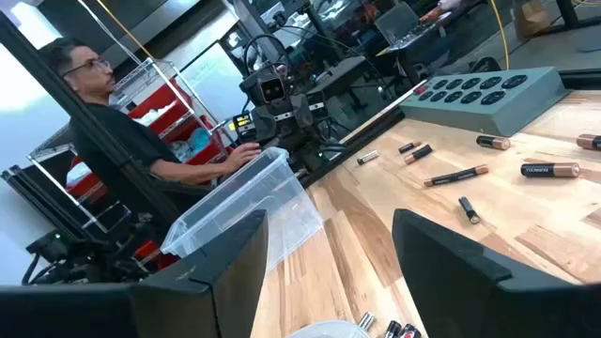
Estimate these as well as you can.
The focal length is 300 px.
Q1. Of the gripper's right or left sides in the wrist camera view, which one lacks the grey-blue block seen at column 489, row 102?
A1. Left.

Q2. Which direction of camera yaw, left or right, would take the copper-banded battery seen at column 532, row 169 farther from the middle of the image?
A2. Left.

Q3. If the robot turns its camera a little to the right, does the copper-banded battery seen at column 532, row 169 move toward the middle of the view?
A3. Yes.

